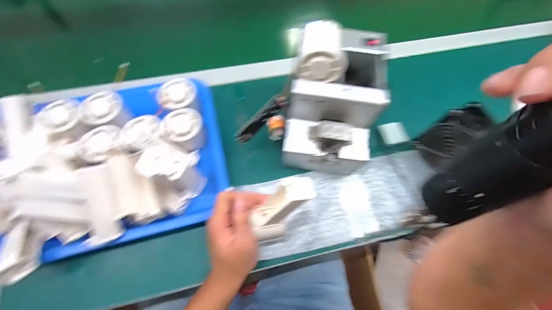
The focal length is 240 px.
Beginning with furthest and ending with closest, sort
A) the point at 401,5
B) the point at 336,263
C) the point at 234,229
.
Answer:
the point at 401,5 → the point at 336,263 → the point at 234,229

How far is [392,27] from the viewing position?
2.458ft

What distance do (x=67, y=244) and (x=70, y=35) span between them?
115.5 centimetres

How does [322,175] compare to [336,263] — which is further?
[336,263]

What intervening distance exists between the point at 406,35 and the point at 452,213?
775 mm

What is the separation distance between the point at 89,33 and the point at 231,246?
1.290 metres

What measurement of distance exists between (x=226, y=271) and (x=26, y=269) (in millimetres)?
254

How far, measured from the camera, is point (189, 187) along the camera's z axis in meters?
0.391

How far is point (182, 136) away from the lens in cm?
37.5

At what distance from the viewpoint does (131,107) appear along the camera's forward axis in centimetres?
40.5

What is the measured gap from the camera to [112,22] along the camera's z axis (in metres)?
1.022

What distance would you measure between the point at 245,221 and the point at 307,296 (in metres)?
0.283

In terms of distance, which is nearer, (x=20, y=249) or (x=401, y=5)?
(x=20, y=249)

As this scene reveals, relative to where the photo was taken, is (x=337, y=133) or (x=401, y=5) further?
(x=401, y=5)

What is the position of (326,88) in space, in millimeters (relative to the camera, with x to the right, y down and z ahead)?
(68, -89, 315)

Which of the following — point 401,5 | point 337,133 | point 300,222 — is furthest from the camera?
point 401,5

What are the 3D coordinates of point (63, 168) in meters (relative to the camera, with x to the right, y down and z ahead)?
(-0.305, 0.019, 0.340)

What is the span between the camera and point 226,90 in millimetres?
468

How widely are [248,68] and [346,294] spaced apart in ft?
1.729

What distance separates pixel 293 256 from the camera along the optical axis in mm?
366

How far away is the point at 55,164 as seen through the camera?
33.0 centimetres

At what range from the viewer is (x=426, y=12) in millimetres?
680

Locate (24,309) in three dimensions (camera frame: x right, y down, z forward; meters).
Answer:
(-0.354, 0.218, 0.334)
